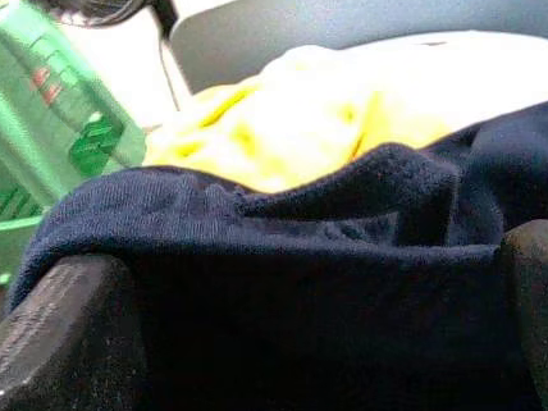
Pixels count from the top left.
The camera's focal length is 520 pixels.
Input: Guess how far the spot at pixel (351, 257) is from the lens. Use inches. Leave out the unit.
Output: 3.9
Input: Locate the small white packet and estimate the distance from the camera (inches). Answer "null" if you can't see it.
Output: null
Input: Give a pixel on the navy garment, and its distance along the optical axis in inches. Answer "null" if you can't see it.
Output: (374, 220), 4.5 inches
